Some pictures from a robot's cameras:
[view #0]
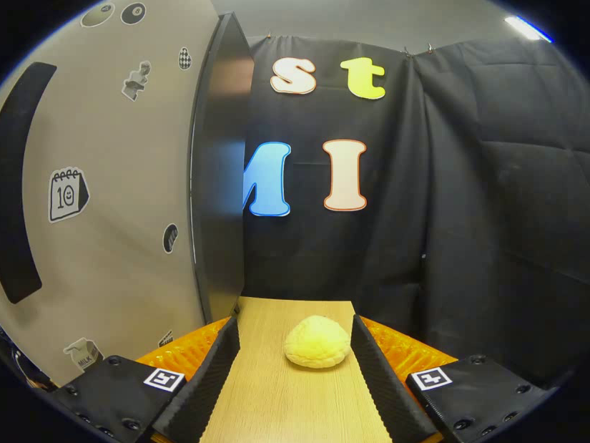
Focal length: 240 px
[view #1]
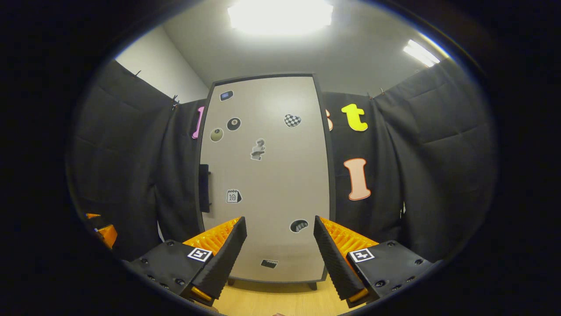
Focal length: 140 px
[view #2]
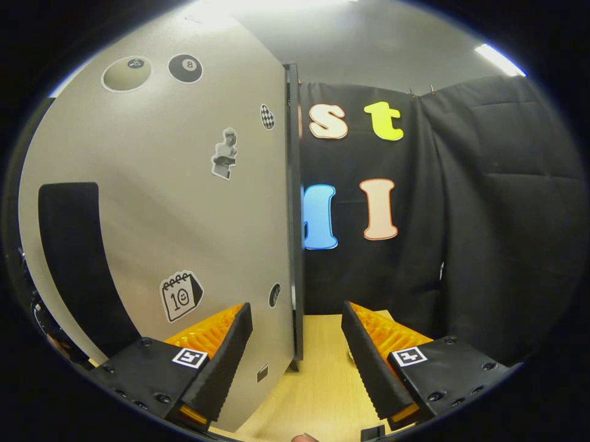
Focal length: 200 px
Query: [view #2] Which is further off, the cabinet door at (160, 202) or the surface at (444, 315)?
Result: the surface at (444, 315)
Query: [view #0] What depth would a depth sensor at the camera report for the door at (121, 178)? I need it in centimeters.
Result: about 18.3 cm
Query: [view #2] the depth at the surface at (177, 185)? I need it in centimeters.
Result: about 12.5 cm
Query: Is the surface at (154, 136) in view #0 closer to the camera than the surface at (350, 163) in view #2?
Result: yes
